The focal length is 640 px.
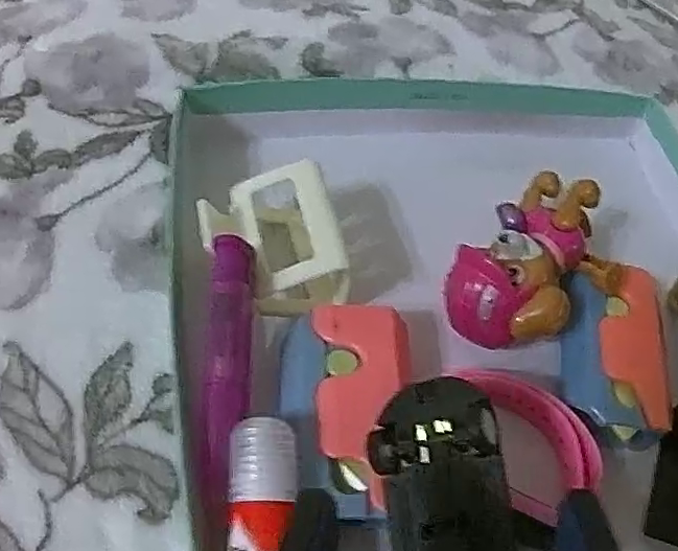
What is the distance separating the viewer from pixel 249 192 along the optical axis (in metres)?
0.232

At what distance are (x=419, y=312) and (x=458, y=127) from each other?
10.6 cm

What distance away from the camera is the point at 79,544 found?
0.178 meters

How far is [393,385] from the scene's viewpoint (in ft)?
0.644

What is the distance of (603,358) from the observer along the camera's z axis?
210 mm

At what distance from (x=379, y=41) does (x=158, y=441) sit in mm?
240

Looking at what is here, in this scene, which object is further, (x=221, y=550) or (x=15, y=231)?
(x=15, y=231)

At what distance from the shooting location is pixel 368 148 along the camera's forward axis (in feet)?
0.934

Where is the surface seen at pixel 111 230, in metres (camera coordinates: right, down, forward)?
(-0.092, -0.019, 0.248)

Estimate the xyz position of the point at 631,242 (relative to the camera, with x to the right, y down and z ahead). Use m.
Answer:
(0.133, -0.017, 0.273)

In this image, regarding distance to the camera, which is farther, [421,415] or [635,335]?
[635,335]

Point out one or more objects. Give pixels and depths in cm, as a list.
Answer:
- car (450, 522): 15.3 cm

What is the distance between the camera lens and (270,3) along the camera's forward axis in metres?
0.351

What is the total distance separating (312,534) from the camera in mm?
99

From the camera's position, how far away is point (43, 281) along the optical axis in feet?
0.759

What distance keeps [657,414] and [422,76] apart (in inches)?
8.15

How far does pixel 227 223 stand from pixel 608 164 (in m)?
0.195

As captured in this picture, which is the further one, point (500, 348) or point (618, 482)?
point (500, 348)
